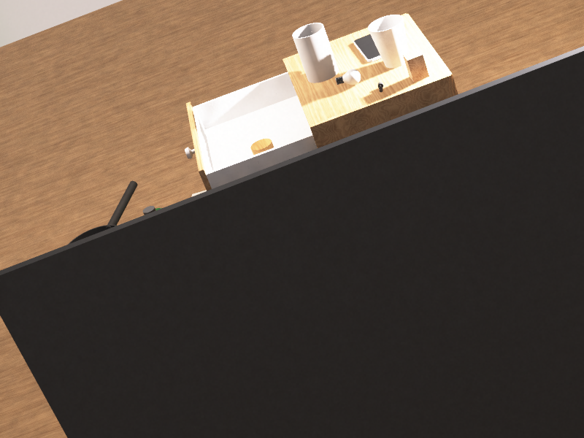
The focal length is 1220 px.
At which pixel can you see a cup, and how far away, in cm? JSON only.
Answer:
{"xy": [390, 39], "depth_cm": 268.7}

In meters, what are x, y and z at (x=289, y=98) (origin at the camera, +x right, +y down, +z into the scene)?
(-0.006, -0.294, 3.002)

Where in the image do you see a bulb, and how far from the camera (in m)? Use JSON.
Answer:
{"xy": [349, 77], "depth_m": 2.705}

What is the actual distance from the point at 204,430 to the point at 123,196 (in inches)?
33.04

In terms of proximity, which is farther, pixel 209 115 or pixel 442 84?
pixel 209 115

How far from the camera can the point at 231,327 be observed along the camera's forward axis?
2559 mm

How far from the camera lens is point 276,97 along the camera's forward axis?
2999 millimetres

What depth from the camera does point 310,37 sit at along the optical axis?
8.989 feet

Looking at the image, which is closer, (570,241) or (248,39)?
(570,241)

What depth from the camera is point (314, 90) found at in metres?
2.771

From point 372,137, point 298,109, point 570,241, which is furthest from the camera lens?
point 298,109

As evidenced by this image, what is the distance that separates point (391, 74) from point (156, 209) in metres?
0.845

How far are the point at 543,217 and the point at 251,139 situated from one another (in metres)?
0.720

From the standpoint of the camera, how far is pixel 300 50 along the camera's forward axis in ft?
9.080

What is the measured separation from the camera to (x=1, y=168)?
5.780m

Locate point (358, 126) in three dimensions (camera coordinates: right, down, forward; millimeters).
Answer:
(143, -198, 2631)

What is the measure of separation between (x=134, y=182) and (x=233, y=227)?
3.002 feet

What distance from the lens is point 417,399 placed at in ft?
8.957

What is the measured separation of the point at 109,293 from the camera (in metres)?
2.472
